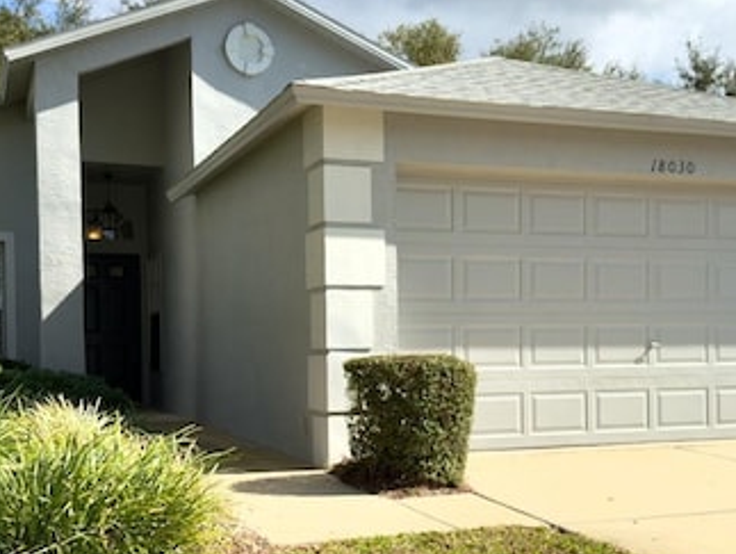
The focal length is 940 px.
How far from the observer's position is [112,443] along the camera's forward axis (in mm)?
4862

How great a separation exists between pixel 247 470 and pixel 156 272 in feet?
24.8

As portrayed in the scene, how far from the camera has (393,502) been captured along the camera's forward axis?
6.80 meters

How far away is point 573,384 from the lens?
9317mm

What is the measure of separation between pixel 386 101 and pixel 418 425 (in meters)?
2.87

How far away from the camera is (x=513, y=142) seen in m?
9.00

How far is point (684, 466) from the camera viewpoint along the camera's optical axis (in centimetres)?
822

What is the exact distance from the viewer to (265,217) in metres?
10.1

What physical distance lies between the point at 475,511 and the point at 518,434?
277cm

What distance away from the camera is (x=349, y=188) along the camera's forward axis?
326 inches

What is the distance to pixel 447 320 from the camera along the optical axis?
8.89m

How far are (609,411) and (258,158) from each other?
4568mm

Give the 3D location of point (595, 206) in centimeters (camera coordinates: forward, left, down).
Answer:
(954, -230, -70)

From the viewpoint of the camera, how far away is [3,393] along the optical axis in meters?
9.54

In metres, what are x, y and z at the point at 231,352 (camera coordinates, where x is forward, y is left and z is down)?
(11.60, 1.69, 0.94)

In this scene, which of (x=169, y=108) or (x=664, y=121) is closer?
(x=664, y=121)

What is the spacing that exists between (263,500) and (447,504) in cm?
139

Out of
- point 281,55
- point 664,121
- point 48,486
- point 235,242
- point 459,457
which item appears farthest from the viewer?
point 281,55

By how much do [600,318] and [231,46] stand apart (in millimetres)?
6759

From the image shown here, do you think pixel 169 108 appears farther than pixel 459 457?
Yes

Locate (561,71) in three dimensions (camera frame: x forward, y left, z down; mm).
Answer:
(11201, -2262, -2372)

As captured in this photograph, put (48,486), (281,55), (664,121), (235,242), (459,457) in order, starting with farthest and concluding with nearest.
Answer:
(281,55) > (235,242) > (664,121) > (459,457) > (48,486)

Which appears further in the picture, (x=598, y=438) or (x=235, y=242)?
(x=235, y=242)
